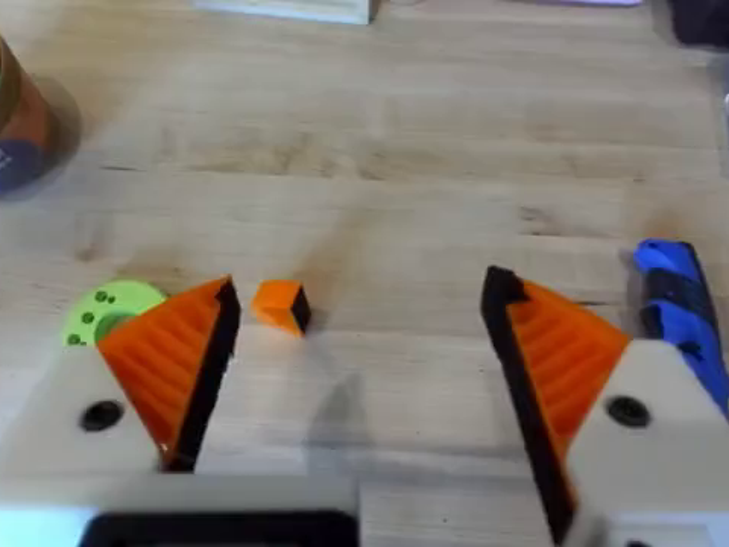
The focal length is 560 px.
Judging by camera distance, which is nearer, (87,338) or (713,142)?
(87,338)

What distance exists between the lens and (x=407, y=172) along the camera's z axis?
1.625 feet

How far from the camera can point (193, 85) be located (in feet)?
1.715

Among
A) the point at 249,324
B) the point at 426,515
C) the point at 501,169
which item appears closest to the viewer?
the point at 426,515

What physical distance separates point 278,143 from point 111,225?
0.535ft

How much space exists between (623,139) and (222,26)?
0.399 m

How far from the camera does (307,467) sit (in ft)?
1.357

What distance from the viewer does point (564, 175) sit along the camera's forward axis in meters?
0.498

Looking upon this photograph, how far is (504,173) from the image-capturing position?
0.497 m

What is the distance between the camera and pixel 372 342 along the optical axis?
44.5cm

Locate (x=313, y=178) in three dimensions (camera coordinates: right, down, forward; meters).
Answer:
(-0.046, -0.085, 0.492)

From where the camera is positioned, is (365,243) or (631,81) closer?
(365,243)

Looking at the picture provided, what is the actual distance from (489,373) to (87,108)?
1.426ft

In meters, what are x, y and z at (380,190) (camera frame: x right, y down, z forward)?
(0.014, -0.073, 0.489)

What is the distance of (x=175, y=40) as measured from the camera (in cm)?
54.0

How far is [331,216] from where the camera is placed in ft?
1.574

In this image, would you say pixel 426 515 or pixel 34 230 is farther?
pixel 34 230

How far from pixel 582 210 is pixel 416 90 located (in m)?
0.187

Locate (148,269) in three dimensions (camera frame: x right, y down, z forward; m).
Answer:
(-0.182, -0.003, 0.461)

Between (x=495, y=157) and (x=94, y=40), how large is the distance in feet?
1.338

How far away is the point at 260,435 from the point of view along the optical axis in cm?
42.0

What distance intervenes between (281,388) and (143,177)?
228 millimetres

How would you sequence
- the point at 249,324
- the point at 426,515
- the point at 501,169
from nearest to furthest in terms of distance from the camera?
1. the point at 426,515
2. the point at 249,324
3. the point at 501,169
